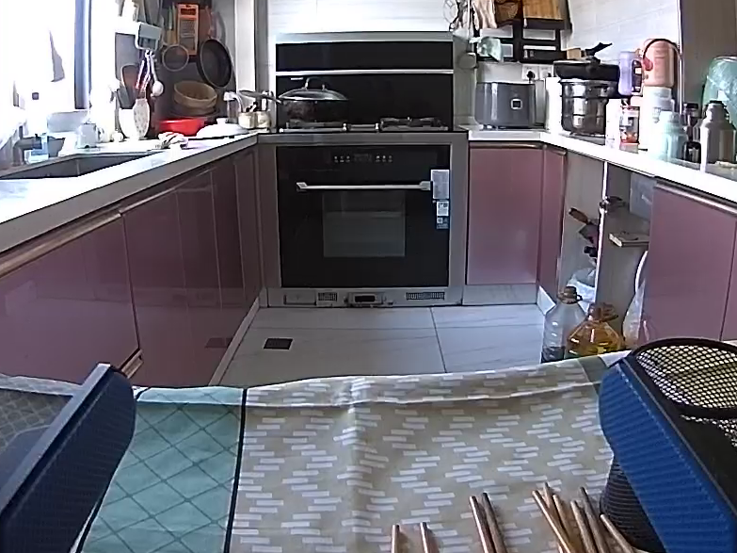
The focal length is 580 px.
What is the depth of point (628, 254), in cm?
175.5
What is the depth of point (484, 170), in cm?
244.7
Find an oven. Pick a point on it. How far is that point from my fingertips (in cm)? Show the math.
Where the fingertips would meet: pixel (364, 354), depth ≈ 13.1 cm
Oven: pixel (364, 215), depth ≈ 250.1 cm
Forward = object depth - fingertip depth = 250.1 - 13.1 = 237.0 cm
Right of the fingertips ≈ -0.4 cm
Down from the fingertips ≈ 1.8 cm
Distance = sqrt(forward^2 + right^2 + down^2) = sqrt(237.0^2 + (-0.4)^2 + 1.8^2) = 237.0 cm
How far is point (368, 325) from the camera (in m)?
2.38
